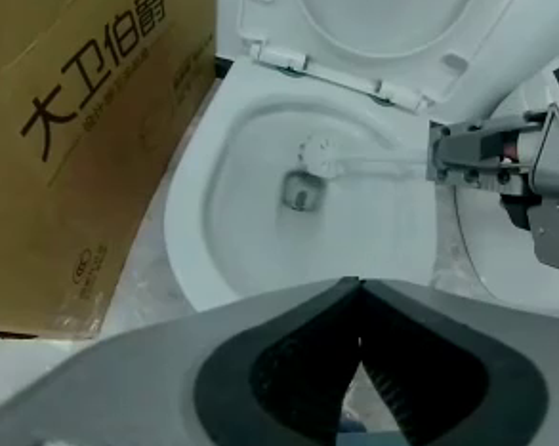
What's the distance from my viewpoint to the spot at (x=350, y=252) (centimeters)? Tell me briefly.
Roughly 49.5 cm from the viewpoint.

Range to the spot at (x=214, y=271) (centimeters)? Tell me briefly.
Somewhere near 32.3 cm.

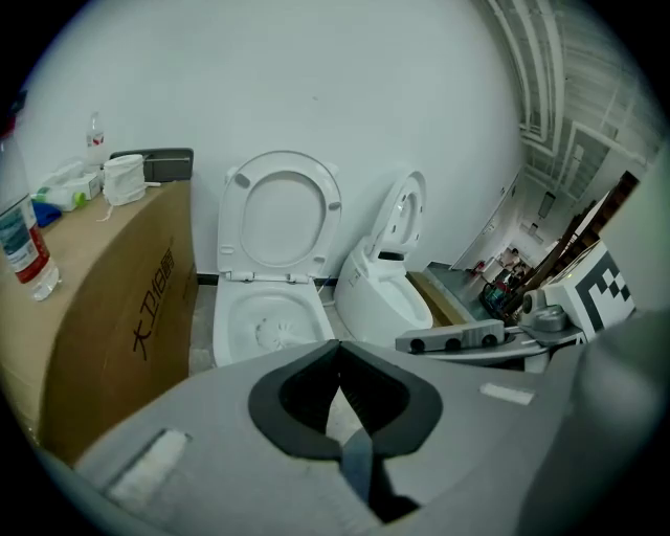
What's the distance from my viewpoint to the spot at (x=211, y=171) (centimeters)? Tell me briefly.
Roughly 46.5 cm from the viewpoint.

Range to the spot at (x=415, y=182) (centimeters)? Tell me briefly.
Somewhere near 81.0 cm.

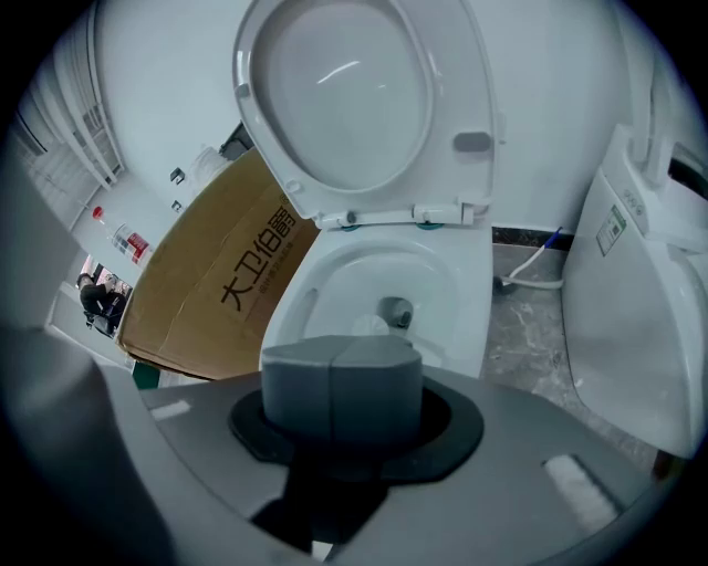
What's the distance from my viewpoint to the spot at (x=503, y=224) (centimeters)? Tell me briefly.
Roughly 47.8 cm from the viewpoint.

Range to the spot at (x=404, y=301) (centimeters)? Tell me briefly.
Somewhere near 40.9 cm.

